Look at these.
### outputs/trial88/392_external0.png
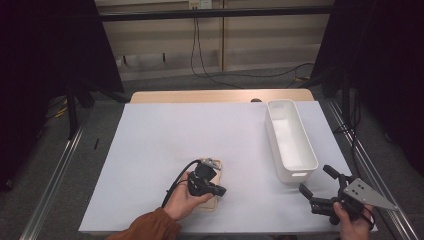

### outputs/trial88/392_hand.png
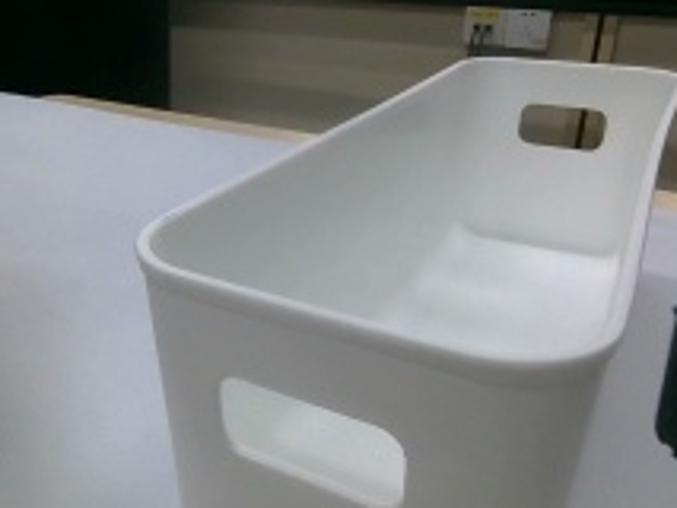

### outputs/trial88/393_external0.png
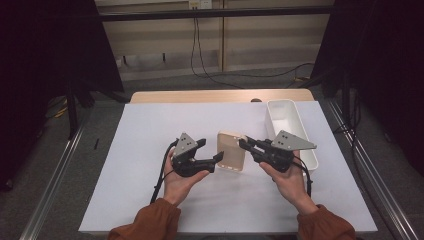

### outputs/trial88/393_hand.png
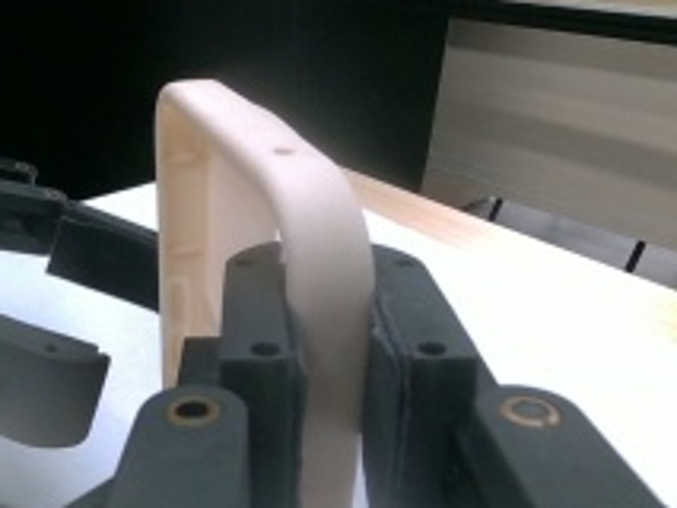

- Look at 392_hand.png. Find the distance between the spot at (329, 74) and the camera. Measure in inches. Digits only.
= 66.7
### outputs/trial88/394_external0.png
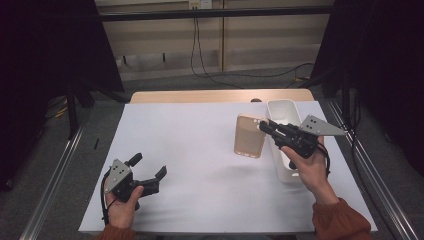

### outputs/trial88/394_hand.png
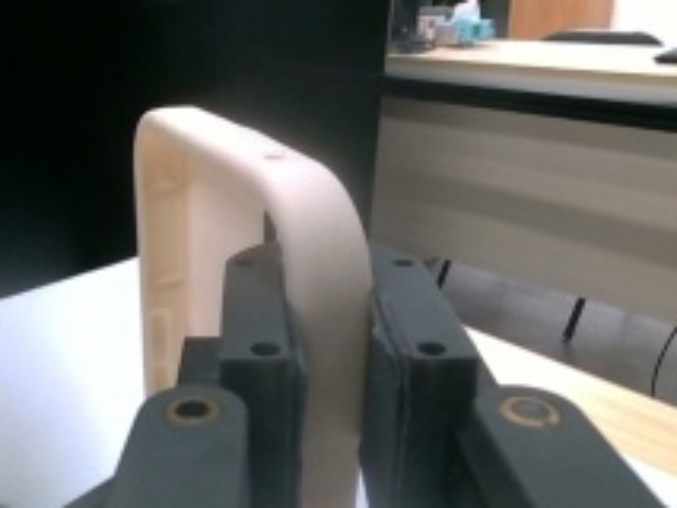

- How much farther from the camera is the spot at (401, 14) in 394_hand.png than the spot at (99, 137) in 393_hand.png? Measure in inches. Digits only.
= 27.4
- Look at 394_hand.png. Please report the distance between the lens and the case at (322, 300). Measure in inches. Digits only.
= 3.5
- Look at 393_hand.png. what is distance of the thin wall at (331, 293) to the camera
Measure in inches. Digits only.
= 3.5
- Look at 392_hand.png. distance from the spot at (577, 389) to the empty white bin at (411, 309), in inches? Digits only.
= 7.8
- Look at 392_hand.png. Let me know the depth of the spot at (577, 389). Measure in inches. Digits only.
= 4.5
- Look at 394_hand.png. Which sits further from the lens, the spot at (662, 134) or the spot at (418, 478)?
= spot at (662, 134)
